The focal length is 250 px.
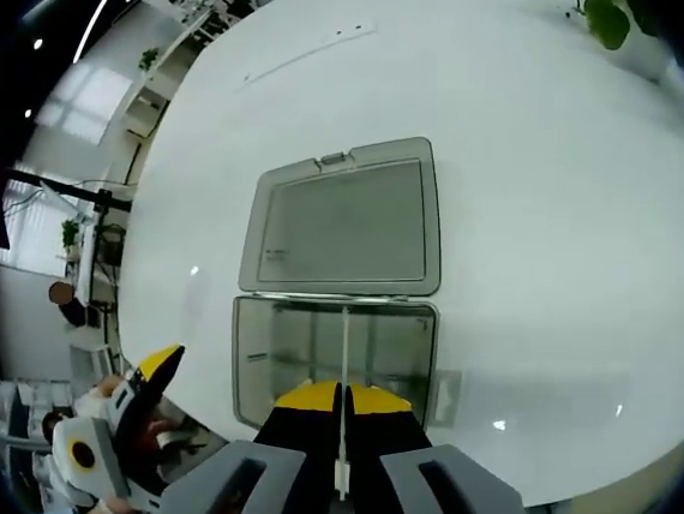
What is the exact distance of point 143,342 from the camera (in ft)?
1.262

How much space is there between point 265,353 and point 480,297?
19.6 centimetres

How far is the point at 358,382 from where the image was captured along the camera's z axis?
187mm

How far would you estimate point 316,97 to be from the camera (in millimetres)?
272

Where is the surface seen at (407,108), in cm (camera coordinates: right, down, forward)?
(6.3, -14.6, 21.3)

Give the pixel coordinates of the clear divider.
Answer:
(343,359)

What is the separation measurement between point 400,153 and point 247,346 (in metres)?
0.205

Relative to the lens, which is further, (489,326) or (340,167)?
(340,167)

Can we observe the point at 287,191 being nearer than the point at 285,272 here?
No

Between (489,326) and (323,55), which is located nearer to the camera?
(489,326)

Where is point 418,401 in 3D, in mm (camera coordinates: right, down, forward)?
(58, 108, 163)

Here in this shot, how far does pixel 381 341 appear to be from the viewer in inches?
7.31

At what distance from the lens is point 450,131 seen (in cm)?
19.1

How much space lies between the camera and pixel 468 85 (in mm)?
188

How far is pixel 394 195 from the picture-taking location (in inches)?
7.04

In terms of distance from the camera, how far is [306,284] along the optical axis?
0.190m

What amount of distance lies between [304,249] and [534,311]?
183 millimetres

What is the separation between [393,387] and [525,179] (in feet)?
0.637
